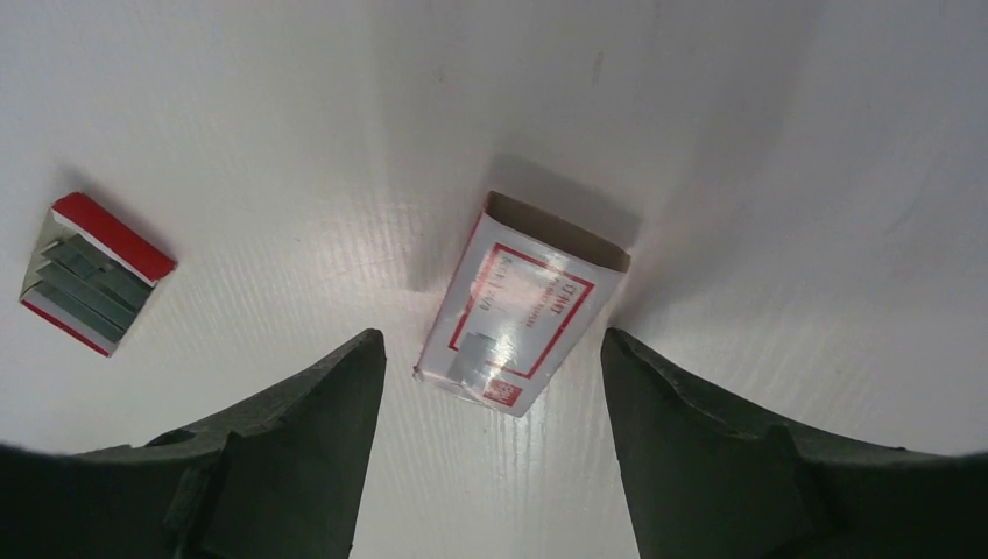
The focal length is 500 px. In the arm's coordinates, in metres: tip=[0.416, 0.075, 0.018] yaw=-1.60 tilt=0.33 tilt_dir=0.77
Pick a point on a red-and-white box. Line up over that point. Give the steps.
Red-and-white box: at (77, 216)
Spot straight below the gripper: (492, 337)
Offset right in the picture ≈ -0.137 m
Offset up in the picture ≈ 0.023 m
Picture right, in the arm's axes = (cos(yaw), sin(yaw)) = (cos(-1.60), sin(-1.60)) = (-0.029, -1.000)
Picture up, in the arm's axes = (-sin(yaw), cos(yaw)) = (1.000, -0.029)
Move = offset right × picture right + offset up × picture up = -0.137 × (-0.029, -1.000) + 0.023 × (1.000, -0.029) = (0.027, 0.136) m
Target = tip + move = (0.416, 0.075) + (0.027, 0.136) = (0.443, 0.211) m
Length of the move = √(0.027² + 0.136²) = 0.139 m
Lined up already (within 0.02 m)? 0.139 ≥ 0.02, so no
